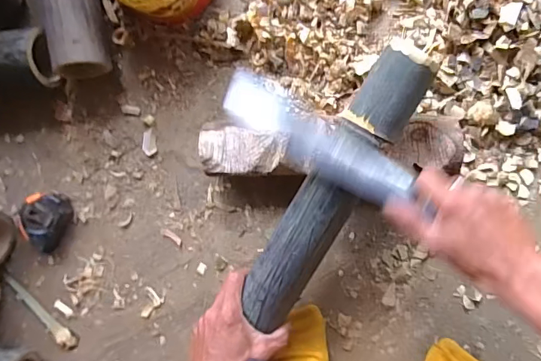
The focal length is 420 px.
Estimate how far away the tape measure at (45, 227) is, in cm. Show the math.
Edge pixels: (45, 193), (45, 254)
Actual size ≈ 8.5 cm
Size in pixels = 254 − 193 = 61 px
Distance from the camera = focal length × actual size ÷ size in pixels = 420 × 8.5 ÷ 61 = 58.5 cm
